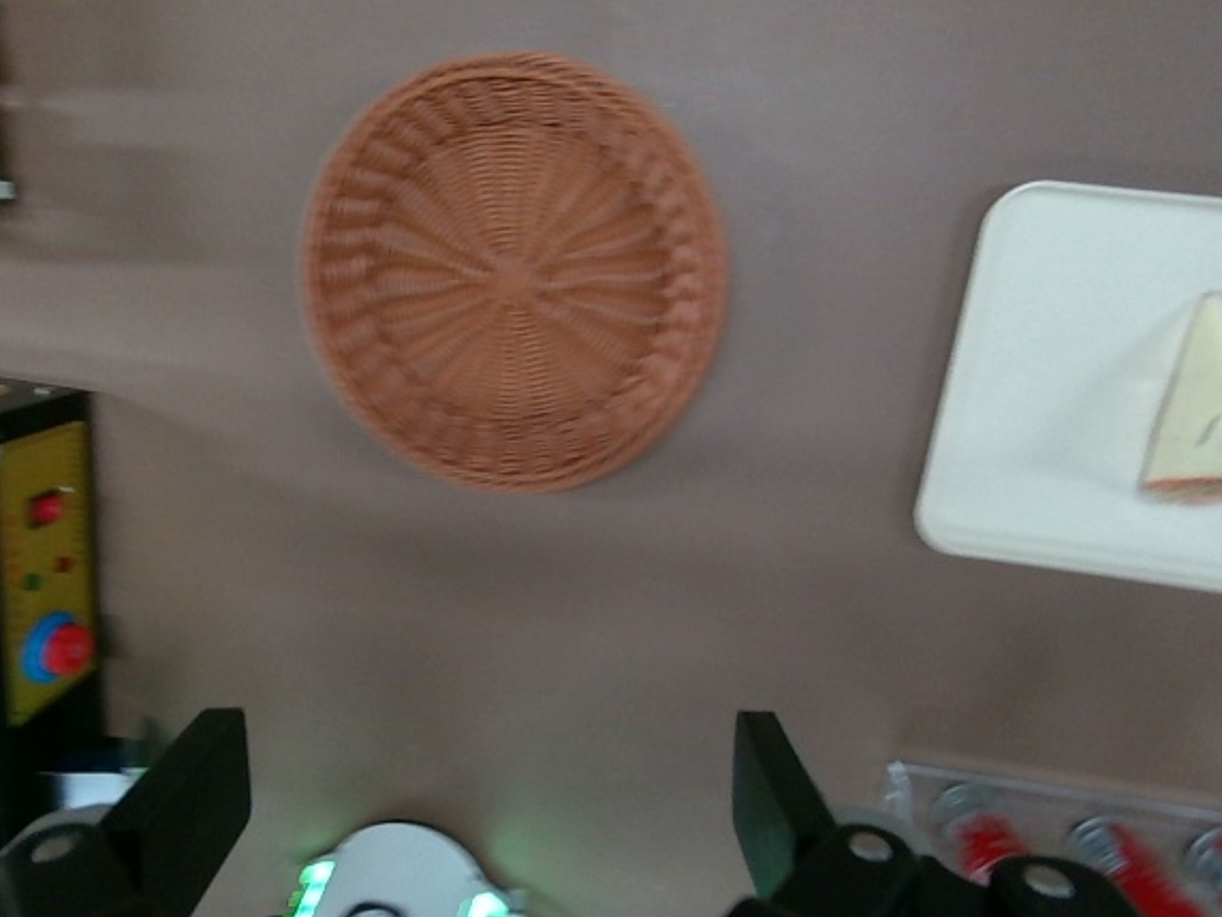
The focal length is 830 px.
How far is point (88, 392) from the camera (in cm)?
68.3
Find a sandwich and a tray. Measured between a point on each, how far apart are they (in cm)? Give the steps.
Sandwich: pixel (1199, 400), depth ≈ 57.3 cm
Tray: pixel (1058, 392), depth ≈ 58.4 cm
Offset across the image ≈ 9.2 cm
Depth offset = 58.4 − 57.3 = 1.1 cm
Distance = √(offset across the image² + depth offset²) = √(9.2² + 1.1²) = 9.3 cm
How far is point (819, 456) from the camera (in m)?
0.619
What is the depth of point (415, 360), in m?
0.627
